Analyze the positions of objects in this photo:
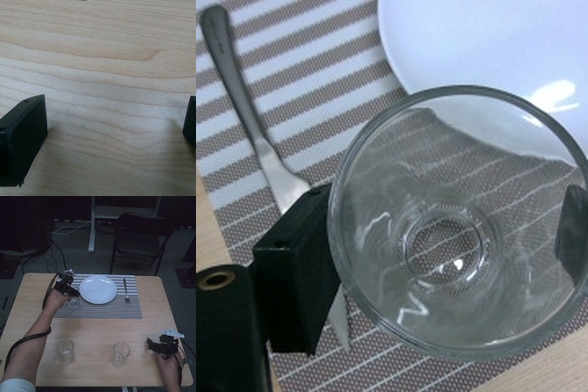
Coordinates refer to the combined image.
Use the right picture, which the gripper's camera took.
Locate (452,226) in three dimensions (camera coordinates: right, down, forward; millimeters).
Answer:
(32, 16, 183)

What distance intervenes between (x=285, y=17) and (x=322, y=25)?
0.086ft

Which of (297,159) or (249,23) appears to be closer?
(297,159)

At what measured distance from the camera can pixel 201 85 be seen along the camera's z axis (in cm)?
23.6

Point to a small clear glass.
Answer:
(462, 221)

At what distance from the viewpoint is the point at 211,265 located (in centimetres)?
21.0

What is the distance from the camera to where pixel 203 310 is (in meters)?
0.064

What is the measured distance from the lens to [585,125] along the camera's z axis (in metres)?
0.197

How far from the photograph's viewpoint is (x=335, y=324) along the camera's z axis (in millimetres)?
195

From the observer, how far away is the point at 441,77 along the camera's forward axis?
212 mm

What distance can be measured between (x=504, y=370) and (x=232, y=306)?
0.539ft

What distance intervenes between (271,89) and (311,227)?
6.92 inches

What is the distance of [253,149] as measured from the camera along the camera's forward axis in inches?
8.75

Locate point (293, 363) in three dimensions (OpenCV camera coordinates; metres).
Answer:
(-0.052, 0.090, 0.194)

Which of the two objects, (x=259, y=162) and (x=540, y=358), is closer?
(x=540, y=358)

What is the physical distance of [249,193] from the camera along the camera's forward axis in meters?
0.217

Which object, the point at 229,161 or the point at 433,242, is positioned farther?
the point at 229,161

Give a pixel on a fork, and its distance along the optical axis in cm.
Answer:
[253, 139], 22.1 cm

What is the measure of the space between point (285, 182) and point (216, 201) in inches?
1.67
